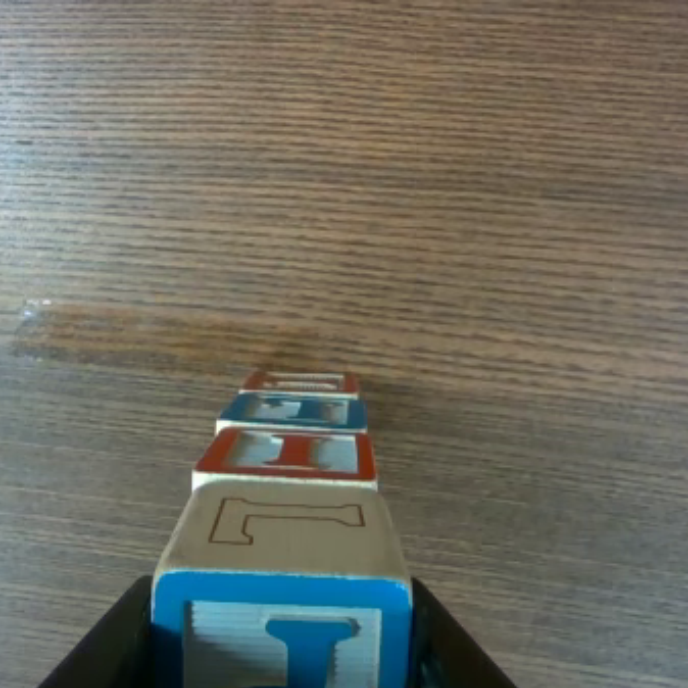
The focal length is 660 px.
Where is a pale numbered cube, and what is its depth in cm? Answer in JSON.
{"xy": [282, 588], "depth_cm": 7.4}
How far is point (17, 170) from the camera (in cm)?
19.1
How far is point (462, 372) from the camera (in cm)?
18.8
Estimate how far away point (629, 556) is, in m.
0.19
